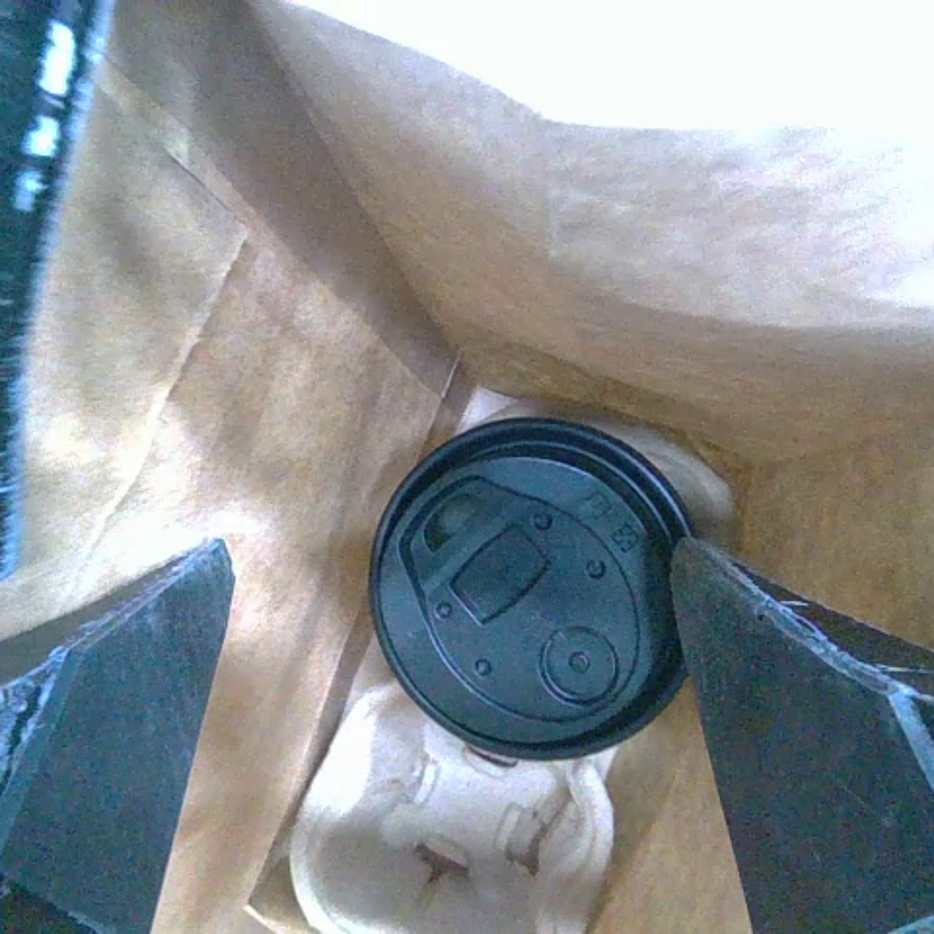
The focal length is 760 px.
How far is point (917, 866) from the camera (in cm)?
7.2
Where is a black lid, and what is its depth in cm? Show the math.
Location: (526, 539)
Edges: (519, 755), (537, 419)
Span in the image = √((537 − 519)² + (755 − 419)²) = 336 px
Physical span ≈ 8.3 cm
Depth = focal length × physical span ÷ span in the image = 760 × 8.3 ÷ 336 = 18.8 cm
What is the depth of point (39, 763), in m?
0.082
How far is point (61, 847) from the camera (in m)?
0.087
